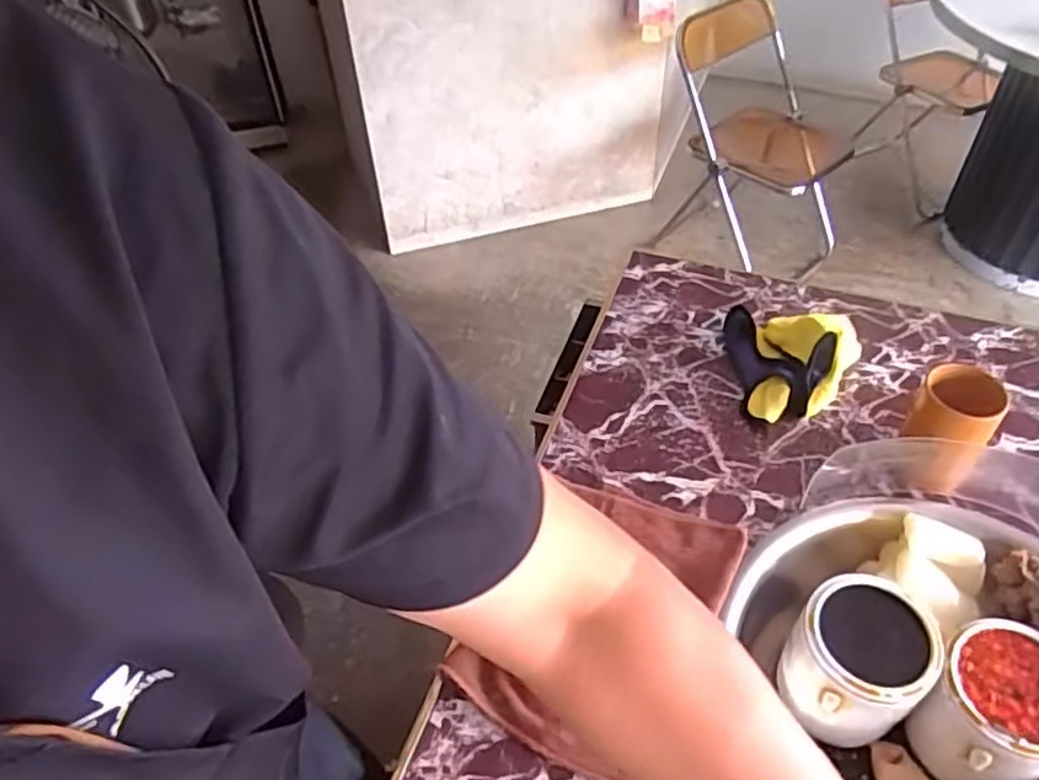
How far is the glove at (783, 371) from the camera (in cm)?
92.8
